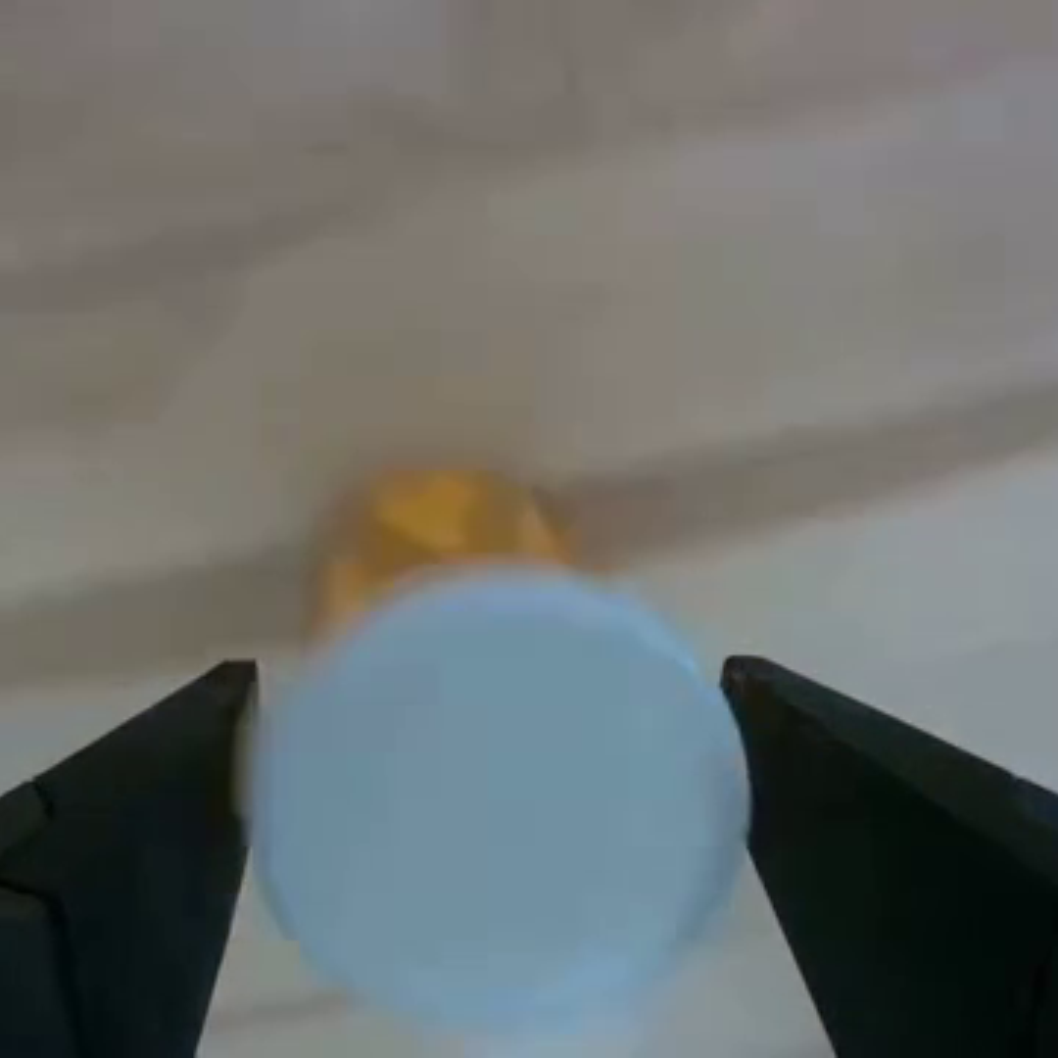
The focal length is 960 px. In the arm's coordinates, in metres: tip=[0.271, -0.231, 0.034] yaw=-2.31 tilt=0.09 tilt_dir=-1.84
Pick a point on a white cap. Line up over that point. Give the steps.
White cap: at (501, 765)
Going straight down, the gripper lands at: (491, 705)
Gap right in the picture ≈ -0.005 m
Gap up in the picture ≈ 0.009 m (measured in the arm's xy plane; from this camera angle, the point appears below the landing spot)
Picture right, in the arm's axes = (cos(yaw), sin(yaw)) = (cos(-2.31), sin(-2.31)) = (-0.674, -0.739)
Picture up, in the arm's axes = (-sin(yaw), cos(yaw)) = (0.739, -0.674)
Move = gap right × picture right + gap up × picture up = -0.005 × (-0.674, -0.739) + 0.009 × (0.739, -0.674) = (0.010, -0.002) m
Target = tip + move = (0.271, -0.231) + (0.010, -0.002) = (0.281, -0.233) m
Length of the move = √(0.010² + (-0.002)²) = 0.010 m
Already lined up (within 0.02 m)? 0.010 < 0.02, so yes
